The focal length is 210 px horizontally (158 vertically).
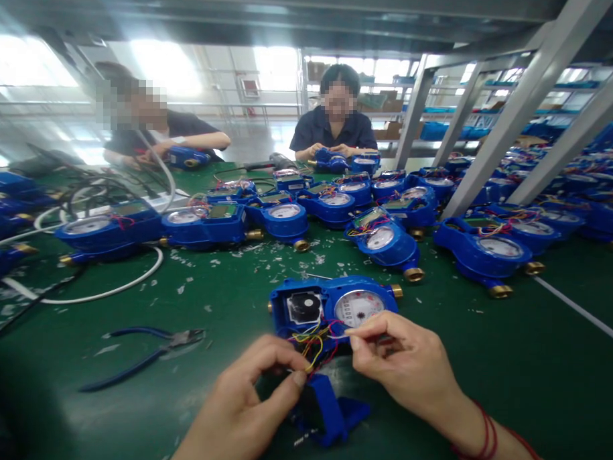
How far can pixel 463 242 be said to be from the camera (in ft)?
1.06

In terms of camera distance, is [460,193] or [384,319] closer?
[384,319]

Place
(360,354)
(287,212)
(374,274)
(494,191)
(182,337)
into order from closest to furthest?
(360,354), (182,337), (374,274), (287,212), (494,191)

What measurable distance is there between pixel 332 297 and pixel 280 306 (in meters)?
0.06

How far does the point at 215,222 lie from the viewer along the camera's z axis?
1.305 ft

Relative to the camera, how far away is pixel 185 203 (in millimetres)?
651

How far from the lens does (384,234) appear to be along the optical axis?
1.178 feet

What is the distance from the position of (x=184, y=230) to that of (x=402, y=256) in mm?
393

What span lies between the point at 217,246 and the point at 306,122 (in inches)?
38.36

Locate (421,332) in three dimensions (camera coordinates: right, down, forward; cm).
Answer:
(9.5, 11.3, 16.1)

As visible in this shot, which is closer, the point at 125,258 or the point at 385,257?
the point at 385,257

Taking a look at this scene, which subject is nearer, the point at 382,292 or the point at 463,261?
the point at 382,292

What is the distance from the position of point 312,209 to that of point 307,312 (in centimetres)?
30.0

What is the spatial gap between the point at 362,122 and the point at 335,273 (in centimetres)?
111.0

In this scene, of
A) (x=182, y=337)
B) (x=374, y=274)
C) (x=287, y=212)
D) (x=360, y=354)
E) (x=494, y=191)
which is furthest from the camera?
(x=494, y=191)

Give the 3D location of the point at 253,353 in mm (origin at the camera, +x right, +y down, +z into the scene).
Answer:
(-46, 146, 191)

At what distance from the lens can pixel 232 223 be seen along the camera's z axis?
0.40 m

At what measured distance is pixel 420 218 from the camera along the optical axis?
0.42 metres

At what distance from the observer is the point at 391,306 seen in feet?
0.76

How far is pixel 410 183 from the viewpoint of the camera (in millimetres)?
584

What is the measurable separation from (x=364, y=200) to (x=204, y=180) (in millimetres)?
620

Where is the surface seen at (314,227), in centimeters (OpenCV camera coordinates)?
(2.2, -0.9, 52.4)

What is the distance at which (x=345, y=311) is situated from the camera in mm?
245
